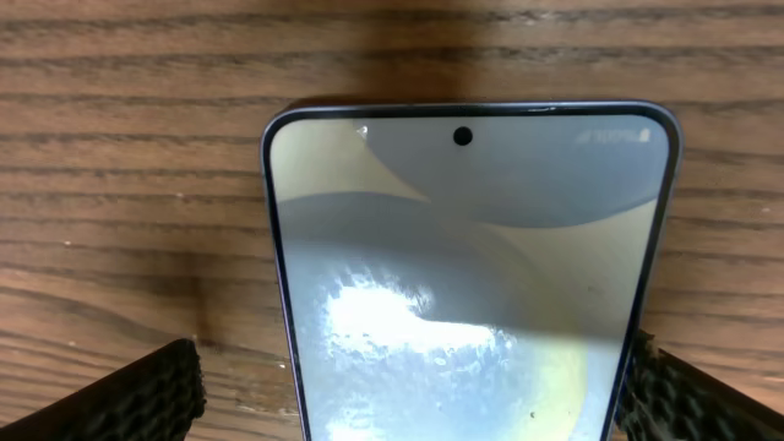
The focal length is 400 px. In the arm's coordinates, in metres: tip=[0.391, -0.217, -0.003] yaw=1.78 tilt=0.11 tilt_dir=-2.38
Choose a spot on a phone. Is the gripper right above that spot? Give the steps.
Phone: at (467, 214)
Where the gripper would land: (389, 362)
Gap right in the picture: about 0.015 m
Gap up in the picture: about 0.039 m
Picture right, in the arm's axes = (cos(yaw), sin(yaw)) = (cos(1.78), sin(1.78)) = (-0.208, 0.978)
Picture up, in the arm's axes = (-sin(yaw), cos(yaw)) = (-0.978, -0.208)
Move = gap right * picture right + gap up * picture up = 0.015 * (-0.208, 0.978) + 0.039 * (-0.978, -0.208) = (-0.041, 0.007) m
Goal = tip + move = (0.391, -0.217) + (-0.041, 0.007) = (0.350, -0.210) m
Distance to move = sqrt((-0.041)^2 + 0.007^2) = 0.042 m
Lined up (within 0.02 m)? 0.042 >= 0.02, so no
